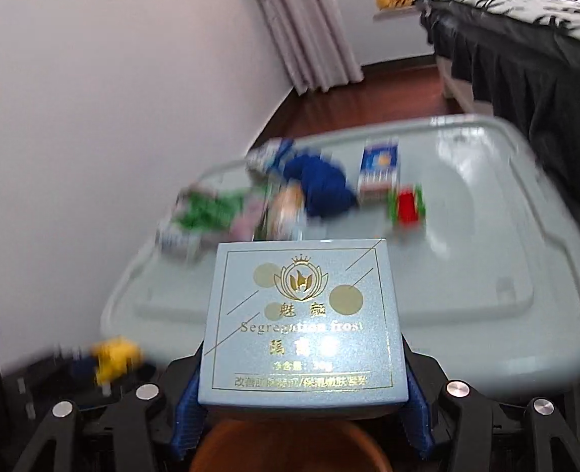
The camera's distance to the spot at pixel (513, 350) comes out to 0.19 m.
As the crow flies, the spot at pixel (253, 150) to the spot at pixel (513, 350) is 1.40 m.
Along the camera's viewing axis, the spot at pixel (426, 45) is 1.73 m out.
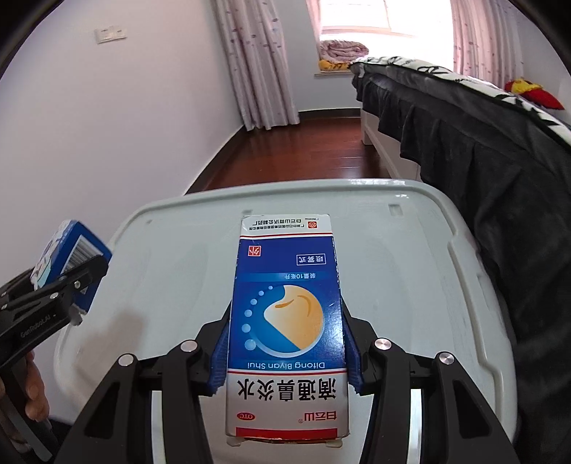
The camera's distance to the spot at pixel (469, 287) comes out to 0.18 m.
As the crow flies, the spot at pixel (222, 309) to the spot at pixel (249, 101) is 1.90 m.
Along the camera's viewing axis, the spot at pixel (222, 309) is 0.23 m out.
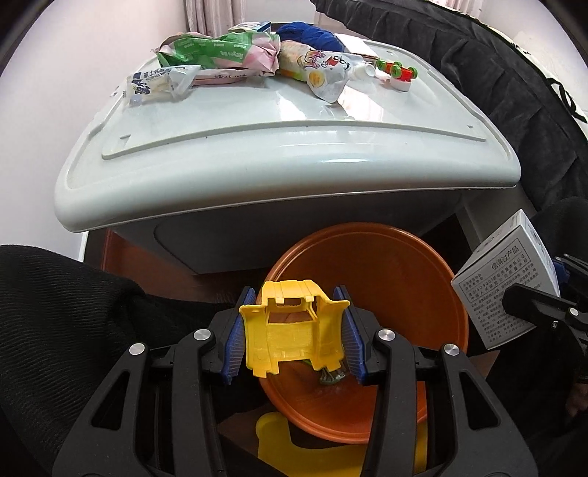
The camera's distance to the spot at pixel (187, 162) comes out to 0.16 m.
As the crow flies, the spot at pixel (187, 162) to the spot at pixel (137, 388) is 0.16 m.
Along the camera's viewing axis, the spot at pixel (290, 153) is 0.16 m out.
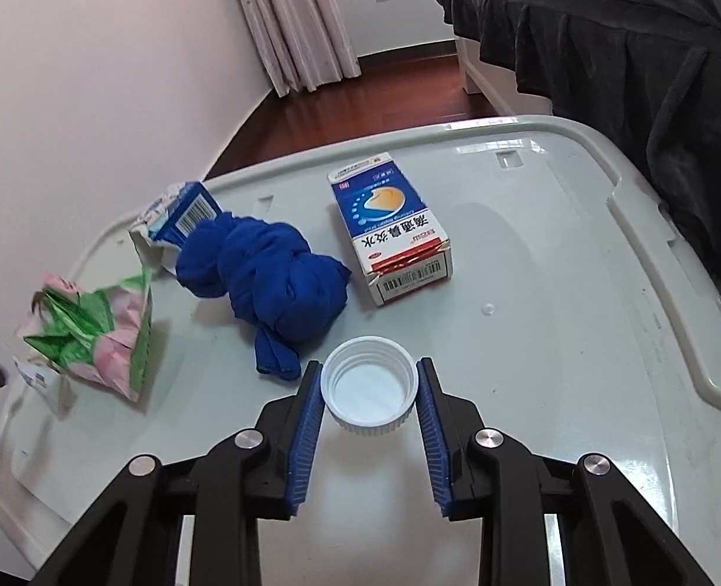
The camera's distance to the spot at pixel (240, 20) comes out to 1.37 m.
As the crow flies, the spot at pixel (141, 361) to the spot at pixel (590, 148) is 0.40 m.
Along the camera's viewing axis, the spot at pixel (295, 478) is 0.07 m out.
